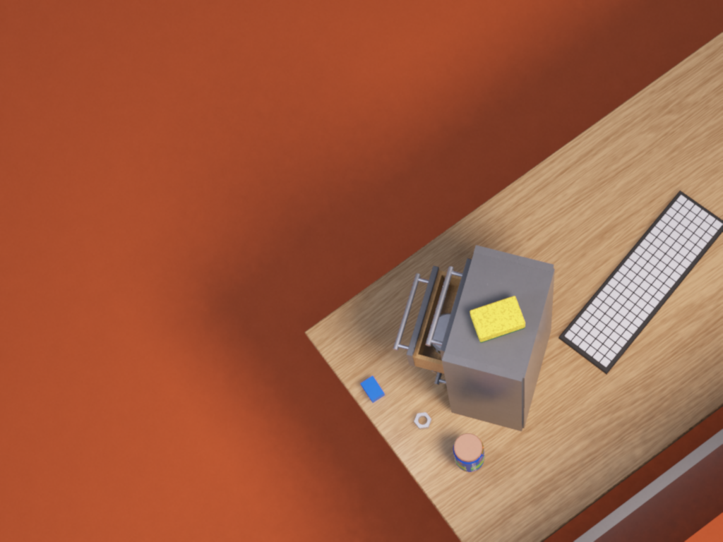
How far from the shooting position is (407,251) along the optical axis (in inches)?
172.05

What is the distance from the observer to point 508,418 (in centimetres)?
323.3

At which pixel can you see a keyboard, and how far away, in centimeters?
(642, 282), 337.5 centimeters

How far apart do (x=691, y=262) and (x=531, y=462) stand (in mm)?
564

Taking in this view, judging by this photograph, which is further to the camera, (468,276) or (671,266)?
(671,266)

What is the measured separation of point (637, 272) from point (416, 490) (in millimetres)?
1063

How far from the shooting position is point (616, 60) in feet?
14.756

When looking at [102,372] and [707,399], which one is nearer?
[707,399]

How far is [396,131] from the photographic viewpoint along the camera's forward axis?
176.88 inches

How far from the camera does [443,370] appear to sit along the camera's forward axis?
3128mm

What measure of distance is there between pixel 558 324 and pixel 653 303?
0.208m

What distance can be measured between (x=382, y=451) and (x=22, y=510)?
99.6 cm

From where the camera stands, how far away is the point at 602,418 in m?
3.304

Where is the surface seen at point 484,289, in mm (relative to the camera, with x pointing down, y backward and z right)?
(36, -2987, 237)

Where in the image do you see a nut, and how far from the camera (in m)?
[419,417], 3.333 m

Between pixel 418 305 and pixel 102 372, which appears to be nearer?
pixel 418 305

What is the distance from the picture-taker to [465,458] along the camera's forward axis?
10.488 ft

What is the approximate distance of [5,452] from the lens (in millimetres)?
4294

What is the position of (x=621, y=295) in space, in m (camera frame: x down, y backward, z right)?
(0.053, -3.371, 0.564)
